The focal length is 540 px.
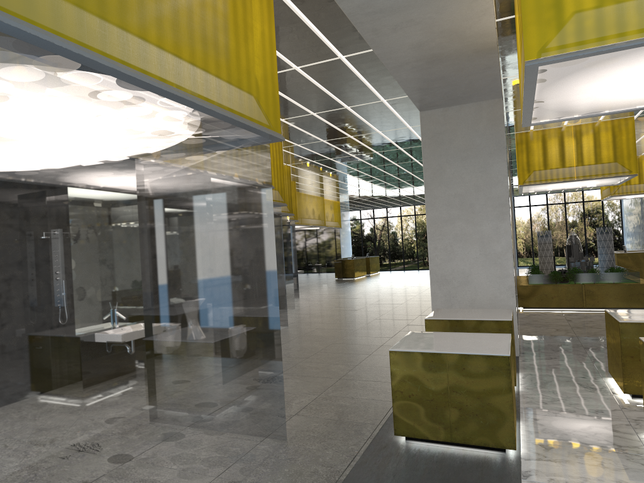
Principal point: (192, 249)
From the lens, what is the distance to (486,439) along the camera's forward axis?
239 inches

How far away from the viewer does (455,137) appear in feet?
38.1

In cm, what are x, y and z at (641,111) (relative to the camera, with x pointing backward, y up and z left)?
(-1564, 402, -1313)

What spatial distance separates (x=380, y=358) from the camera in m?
11.5

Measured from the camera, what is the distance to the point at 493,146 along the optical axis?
11.2 metres

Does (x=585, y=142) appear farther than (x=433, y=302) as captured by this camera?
Yes

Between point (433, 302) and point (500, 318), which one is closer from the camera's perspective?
point (500, 318)

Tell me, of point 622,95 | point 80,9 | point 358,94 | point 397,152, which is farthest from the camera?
point 397,152

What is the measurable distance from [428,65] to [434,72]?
504mm

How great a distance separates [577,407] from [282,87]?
7.68 metres

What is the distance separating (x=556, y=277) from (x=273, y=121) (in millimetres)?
15882

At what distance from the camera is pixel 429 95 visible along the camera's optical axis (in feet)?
35.0

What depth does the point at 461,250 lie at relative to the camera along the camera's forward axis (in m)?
11.6

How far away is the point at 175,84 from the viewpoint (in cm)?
480

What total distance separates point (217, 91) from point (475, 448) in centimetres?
501

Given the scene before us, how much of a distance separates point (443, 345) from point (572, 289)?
14.1 m

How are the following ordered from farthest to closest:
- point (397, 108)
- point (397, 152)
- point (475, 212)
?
point (397, 152) → point (397, 108) → point (475, 212)

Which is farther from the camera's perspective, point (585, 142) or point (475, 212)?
point (585, 142)

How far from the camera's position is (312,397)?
880 cm

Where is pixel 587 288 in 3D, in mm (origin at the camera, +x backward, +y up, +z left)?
(-17118, -1254, -12609)

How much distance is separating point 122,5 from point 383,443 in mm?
5720

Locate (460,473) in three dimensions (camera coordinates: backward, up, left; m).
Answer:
(-5.65, -2.35, -2.82)

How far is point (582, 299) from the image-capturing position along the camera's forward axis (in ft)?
56.4
